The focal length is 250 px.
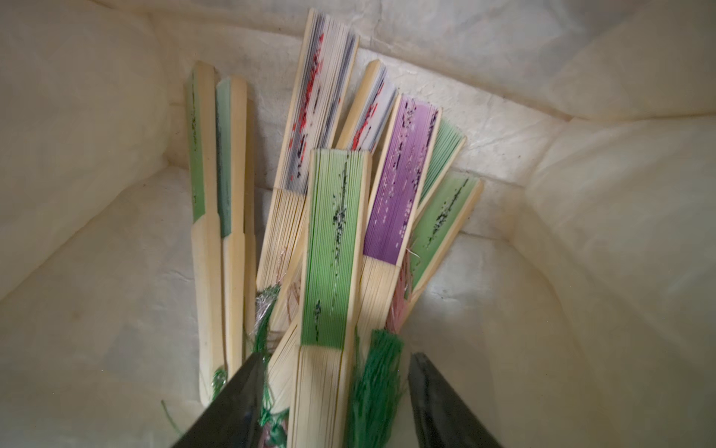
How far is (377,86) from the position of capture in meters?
0.167

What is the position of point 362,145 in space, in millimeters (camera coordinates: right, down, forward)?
(11, -49, 167)

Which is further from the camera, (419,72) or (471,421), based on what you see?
(419,72)

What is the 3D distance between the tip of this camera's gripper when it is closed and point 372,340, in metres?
0.044

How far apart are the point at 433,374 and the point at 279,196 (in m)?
0.129

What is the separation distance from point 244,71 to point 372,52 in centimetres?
9.5

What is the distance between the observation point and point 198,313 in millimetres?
154

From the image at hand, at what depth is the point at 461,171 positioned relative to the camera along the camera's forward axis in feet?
0.644

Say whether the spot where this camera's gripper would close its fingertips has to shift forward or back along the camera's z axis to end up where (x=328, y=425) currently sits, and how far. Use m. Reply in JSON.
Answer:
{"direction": "forward", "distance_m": 0.026}

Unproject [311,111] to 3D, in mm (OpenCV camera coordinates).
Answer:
(-23, -69, 165)

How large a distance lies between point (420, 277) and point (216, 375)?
5.24 inches

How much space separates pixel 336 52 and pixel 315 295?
0.463 ft

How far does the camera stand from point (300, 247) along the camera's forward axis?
162 mm

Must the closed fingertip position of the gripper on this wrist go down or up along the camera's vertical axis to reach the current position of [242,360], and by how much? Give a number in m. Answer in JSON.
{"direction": "down", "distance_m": 0.025}

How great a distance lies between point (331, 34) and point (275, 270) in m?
0.147

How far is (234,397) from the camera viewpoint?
7.1cm

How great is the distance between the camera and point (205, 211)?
0.167 metres

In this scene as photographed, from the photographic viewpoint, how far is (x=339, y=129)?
0.172 meters

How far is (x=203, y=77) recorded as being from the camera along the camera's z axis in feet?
0.584

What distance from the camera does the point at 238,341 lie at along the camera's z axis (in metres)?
0.149

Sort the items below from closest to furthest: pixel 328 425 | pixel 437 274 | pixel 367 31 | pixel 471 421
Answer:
1. pixel 471 421
2. pixel 328 425
3. pixel 367 31
4. pixel 437 274

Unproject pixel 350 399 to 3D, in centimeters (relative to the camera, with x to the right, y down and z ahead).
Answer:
(0.2, 8.1, 12.5)

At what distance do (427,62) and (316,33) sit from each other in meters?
0.076

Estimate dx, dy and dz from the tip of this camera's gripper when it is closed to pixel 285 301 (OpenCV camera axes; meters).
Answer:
(-0.038, -0.006, 0.061)

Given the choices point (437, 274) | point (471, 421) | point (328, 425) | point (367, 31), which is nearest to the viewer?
point (471, 421)

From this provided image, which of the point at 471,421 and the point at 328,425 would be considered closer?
the point at 471,421
